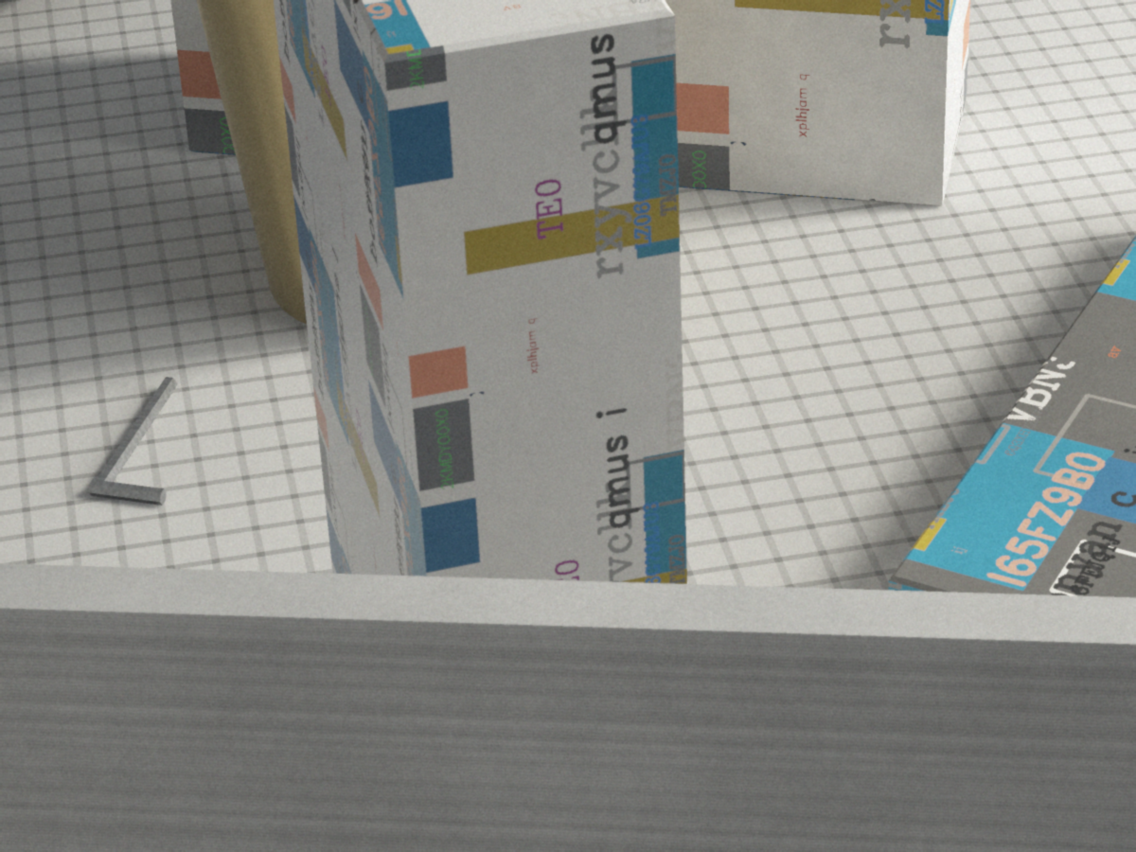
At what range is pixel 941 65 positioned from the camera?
71.0 cm

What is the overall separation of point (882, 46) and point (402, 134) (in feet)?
1.018

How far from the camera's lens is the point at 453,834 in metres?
0.436

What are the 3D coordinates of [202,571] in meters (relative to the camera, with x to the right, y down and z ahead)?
(-0.050, 0.020, 0.426)

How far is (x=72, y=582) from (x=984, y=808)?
0.128 m

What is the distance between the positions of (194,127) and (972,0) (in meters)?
0.210

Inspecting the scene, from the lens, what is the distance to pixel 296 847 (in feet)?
1.447

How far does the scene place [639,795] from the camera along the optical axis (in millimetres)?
429

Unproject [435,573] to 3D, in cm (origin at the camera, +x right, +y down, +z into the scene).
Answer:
(-2.0, 2.2, 46.1)

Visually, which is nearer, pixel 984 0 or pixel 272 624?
pixel 272 624

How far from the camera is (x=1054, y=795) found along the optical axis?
0.421 metres

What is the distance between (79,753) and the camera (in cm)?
43.5

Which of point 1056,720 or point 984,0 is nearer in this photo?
point 1056,720

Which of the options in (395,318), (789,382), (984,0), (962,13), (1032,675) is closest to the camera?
(1032,675)

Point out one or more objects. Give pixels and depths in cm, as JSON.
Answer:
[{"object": "hex key", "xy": [126, 450], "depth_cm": 65.7}]

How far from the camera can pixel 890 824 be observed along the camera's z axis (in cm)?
42.7

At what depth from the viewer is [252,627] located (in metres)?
0.419

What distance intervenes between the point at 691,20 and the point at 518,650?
32.7cm
